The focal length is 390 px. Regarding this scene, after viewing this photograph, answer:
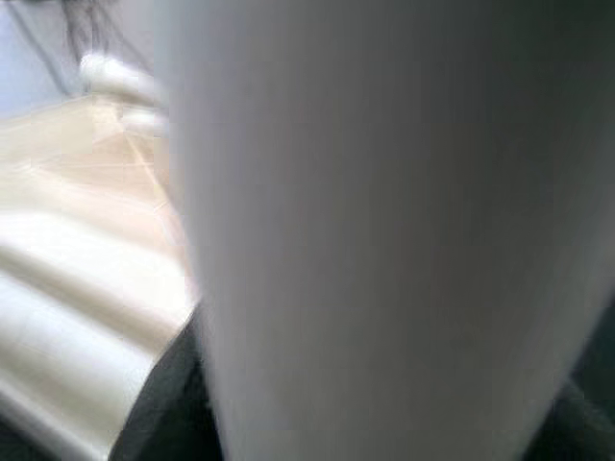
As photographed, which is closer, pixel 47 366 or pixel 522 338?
pixel 522 338

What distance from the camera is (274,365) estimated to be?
59 millimetres

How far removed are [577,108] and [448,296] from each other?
25mm

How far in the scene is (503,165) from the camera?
0.141 ft

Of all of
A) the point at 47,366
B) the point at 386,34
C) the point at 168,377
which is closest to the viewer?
the point at 386,34

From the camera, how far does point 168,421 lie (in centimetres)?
5.9

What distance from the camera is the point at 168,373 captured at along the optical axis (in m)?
0.07

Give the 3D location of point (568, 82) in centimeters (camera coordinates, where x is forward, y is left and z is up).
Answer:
(4.0, -2.7, 1.5)

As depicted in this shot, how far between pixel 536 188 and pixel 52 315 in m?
0.22

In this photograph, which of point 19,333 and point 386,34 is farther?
point 19,333

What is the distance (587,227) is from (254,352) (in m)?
0.05

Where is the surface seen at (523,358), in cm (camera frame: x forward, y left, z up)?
(5.7, -3.2, -1.9)

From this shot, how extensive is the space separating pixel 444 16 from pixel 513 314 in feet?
0.12

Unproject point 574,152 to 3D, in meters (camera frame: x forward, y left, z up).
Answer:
(0.044, -0.030, 0.009)

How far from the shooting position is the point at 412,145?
42 millimetres

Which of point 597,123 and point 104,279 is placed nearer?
point 597,123

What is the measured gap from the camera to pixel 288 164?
0.150ft

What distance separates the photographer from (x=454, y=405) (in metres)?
0.06

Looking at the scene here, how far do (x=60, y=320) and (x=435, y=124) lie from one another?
8.14 inches

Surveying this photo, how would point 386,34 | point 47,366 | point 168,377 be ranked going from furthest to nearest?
point 47,366 > point 168,377 > point 386,34

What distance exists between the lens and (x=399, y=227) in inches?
1.79

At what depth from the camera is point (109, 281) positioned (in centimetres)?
22.2
